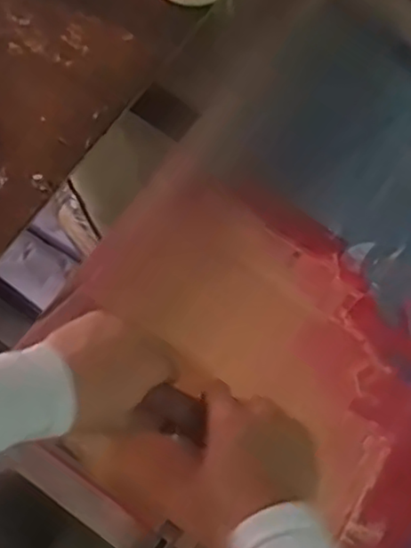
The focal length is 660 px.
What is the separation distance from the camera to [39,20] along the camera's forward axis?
2.522 ft

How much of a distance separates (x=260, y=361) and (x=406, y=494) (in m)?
0.18

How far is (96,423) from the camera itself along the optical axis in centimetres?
49.3

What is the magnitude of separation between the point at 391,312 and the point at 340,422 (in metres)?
0.13

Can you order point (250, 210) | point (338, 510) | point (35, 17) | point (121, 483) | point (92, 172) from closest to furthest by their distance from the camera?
point (121, 483) → point (338, 510) → point (250, 210) → point (35, 17) → point (92, 172)

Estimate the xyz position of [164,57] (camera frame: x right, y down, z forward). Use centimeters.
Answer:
(-4.9, -24.7, 76.9)

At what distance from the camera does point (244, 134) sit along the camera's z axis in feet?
2.37

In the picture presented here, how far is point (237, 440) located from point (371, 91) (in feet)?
1.53

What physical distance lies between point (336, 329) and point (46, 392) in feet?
1.13

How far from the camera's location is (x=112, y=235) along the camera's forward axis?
0.66m

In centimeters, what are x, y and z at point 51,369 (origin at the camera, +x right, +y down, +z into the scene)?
(-10.5, 6.5, 43.9)

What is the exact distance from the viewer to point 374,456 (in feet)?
2.13

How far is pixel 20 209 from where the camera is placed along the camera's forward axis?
68.3cm

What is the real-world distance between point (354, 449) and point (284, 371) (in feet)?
0.32

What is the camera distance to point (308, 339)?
2.230ft

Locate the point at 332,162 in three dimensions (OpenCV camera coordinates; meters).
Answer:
(0.134, -0.119, 0.740)

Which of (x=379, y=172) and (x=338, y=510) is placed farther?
(x=379, y=172)

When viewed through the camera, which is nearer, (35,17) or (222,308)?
(222,308)

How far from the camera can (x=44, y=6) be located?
30.95 inches

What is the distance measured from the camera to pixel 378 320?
0.70 metres

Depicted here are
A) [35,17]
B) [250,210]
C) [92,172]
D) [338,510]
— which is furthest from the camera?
[92,172]

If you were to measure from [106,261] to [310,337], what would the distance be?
218 millimetres

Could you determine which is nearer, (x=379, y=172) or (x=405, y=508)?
(x=405, y=508)
